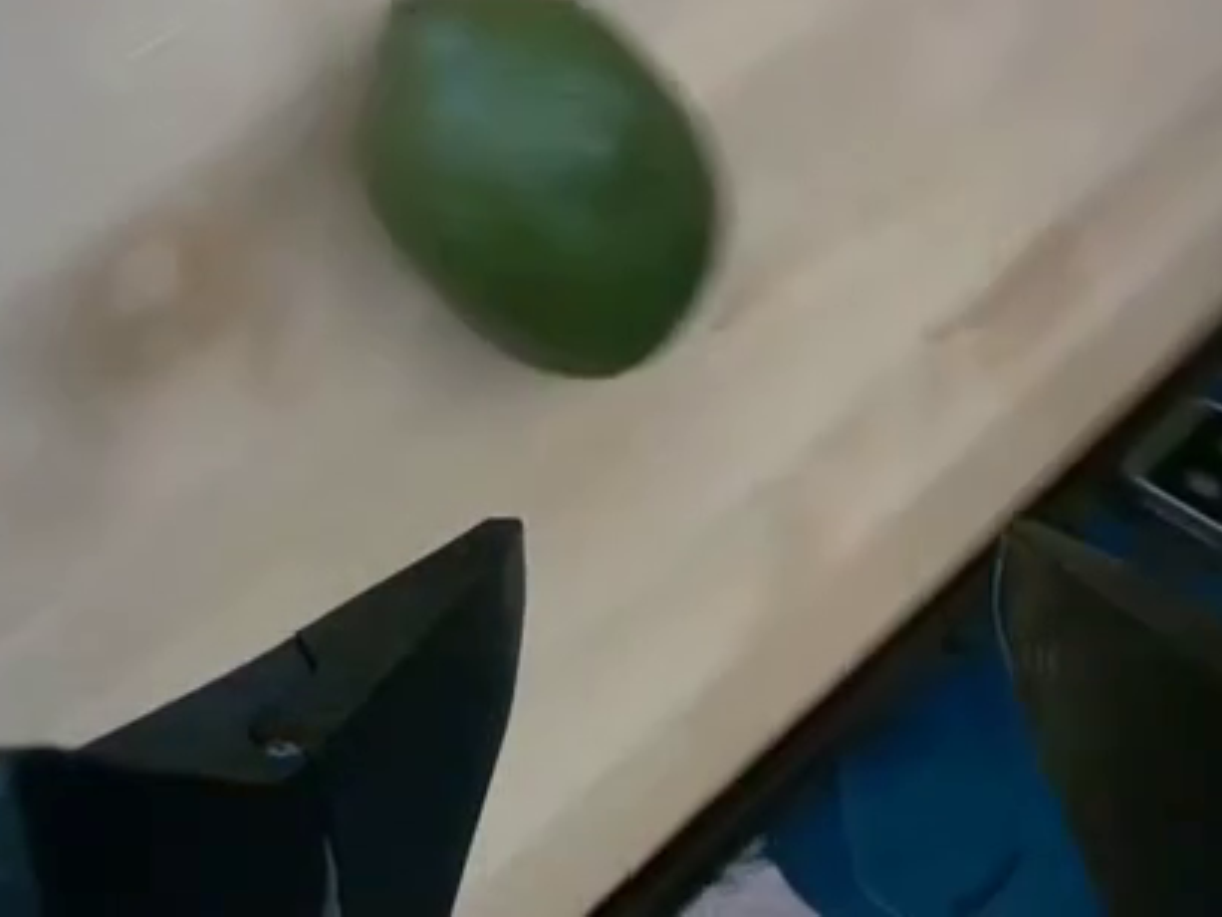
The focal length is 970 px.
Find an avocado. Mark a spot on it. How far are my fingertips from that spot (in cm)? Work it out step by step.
Where the fingertips would meet: pixel (729, 559), depth ~ 11.0 cm
Avocado: pixel (536, 174), depth ~ 14.1 cm
Ahead = object depth - fingertip depth = 14.1 - 11.0 = 3.1 cm
Right of the fingertips ~ -2.5 cm
Down from the fingertips ~ -5.0 cm
Distance = sqrt(ahead**2 + right**2 + down**2) = sqrt(3.1**2 + (-2.5)**2 + (-5.0)**2) = 6.4 cm
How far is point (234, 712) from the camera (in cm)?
6.1
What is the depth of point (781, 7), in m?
0.206
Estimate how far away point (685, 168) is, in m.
0.155
